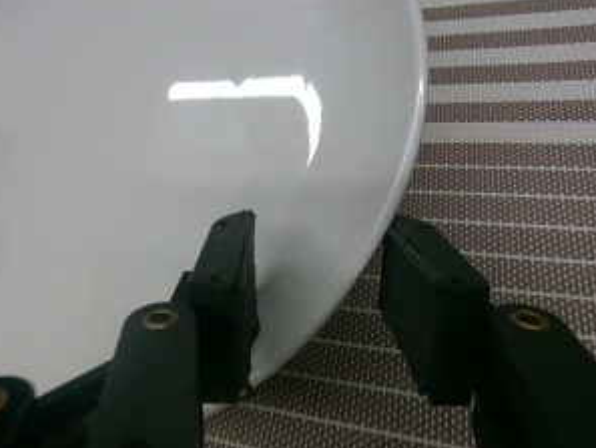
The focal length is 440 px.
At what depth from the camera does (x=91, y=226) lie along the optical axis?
14.5 centimetres

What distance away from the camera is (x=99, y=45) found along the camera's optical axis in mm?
170

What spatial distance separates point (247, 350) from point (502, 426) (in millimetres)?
42

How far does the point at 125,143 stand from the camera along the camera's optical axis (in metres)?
0.158

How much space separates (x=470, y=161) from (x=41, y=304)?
0.162 metres

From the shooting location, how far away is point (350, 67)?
11.1 centimetres

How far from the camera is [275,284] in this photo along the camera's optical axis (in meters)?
0.096

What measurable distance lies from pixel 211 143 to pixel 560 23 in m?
0.172

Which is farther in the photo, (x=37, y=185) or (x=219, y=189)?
(x=37, y=185)

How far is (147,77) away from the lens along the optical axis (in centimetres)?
16.3

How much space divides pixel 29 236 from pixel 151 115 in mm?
60

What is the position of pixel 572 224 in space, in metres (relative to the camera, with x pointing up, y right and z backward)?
(0.000, 0.096, -0.155)

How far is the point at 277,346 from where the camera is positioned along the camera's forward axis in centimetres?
8.4

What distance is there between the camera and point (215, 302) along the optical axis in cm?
7.0

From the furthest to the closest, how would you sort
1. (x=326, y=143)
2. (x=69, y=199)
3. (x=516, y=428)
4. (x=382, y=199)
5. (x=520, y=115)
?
(x=520, y=115)
(x=69, y=199)
(x=326, y=143)
(x=382, y=199)
(x=516, y=428)

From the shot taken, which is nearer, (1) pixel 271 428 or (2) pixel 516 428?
(2) pixel 516 428

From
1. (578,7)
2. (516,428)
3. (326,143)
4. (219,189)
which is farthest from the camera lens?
(578,7)

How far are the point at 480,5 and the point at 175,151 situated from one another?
0.567 ft

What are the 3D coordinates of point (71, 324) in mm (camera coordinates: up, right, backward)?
(-28, -64, -121)

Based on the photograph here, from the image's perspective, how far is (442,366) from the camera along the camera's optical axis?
0.074 metres

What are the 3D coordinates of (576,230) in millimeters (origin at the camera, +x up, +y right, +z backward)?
(-2, 97, -154)

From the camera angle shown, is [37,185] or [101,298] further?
[37,185]
